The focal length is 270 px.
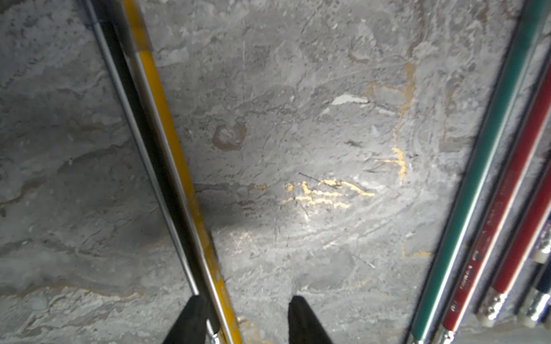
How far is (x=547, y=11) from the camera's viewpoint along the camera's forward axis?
111mm

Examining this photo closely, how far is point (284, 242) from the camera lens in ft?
0.42

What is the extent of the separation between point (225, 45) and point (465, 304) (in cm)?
16.0

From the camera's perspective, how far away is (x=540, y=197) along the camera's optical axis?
0.442 ft

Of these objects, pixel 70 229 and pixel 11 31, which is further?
pixel 70 229

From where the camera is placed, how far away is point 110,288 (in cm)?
12.4

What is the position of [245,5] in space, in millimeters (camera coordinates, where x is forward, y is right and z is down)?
(99, -12, -59)

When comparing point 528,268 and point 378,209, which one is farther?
point 528,268

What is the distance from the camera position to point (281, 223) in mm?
125

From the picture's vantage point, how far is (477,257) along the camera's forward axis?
139mm

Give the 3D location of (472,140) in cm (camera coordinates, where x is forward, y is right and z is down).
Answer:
(12.7, 8.5, -1.3)

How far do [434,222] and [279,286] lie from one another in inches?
3.10

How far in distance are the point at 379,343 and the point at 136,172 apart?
14.9 cm

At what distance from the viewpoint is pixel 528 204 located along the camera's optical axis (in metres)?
0.14

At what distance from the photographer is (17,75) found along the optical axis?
3.71 inches

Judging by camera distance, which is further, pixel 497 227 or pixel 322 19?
pixel 497 227

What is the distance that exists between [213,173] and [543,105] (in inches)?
5.46

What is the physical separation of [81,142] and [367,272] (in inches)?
5.58

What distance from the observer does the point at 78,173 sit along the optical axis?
0.11m

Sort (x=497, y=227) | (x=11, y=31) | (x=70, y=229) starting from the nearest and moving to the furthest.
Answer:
(x=11, y=31) < (x=70, y=229) < (x=497, y=227)

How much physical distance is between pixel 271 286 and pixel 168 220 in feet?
0.19

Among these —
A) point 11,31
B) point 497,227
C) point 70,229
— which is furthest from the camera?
point 497,227

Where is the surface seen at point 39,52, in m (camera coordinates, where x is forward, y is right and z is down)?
(0.093, -0.090, -0.043)
